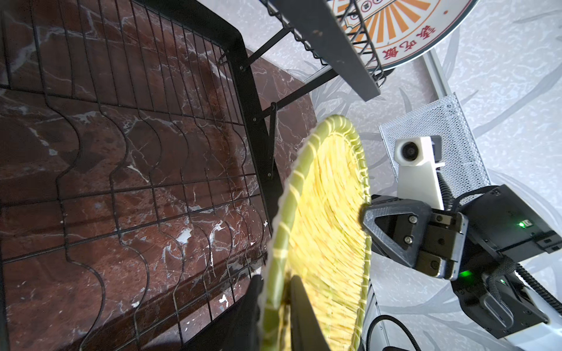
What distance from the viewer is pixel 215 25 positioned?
0.33m

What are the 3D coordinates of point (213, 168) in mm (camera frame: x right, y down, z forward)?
(-108, -9, 320)

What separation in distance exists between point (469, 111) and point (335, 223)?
650 mm

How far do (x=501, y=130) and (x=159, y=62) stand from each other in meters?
0.79

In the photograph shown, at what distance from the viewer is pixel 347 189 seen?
0.17 meters

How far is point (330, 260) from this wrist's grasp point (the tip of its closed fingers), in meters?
0.06

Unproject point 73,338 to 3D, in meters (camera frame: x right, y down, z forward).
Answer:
(-0.174, 0.129, 0.165)

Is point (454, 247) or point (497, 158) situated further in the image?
point (497, 158)

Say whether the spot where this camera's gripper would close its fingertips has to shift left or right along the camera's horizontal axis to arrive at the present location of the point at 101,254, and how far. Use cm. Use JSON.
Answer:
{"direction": "left", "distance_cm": 17.4}

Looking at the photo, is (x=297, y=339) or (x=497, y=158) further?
(x=497, y=158)

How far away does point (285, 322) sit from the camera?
0.08 meters

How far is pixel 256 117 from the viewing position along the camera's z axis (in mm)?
350

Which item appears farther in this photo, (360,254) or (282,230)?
(360,254)

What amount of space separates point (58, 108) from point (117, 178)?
80mm

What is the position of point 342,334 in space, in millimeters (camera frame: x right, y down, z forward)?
(50, 119, 156)

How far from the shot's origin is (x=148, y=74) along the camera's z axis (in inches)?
10.91

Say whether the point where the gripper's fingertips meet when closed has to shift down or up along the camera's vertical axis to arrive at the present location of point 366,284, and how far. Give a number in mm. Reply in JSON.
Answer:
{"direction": "down", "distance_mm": 54}

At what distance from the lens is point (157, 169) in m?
0.25

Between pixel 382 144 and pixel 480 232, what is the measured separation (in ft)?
1.59

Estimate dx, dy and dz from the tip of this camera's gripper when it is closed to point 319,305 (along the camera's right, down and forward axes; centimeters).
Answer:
(2.7, 3.1, 3.6)

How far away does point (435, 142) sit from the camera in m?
0.22

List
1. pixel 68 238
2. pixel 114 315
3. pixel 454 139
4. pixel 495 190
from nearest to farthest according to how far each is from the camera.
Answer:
pixel 68 238 < pixel 114 315 < pixel 495 190 < pixel 454 139

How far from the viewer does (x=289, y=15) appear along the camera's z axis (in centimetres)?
9.2

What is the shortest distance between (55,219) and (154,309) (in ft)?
0.41

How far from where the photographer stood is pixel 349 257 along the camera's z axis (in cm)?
16.9

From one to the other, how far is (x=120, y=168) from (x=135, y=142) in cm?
3.5

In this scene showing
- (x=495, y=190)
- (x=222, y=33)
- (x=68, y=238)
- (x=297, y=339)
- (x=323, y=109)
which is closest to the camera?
(x=297, y=339)
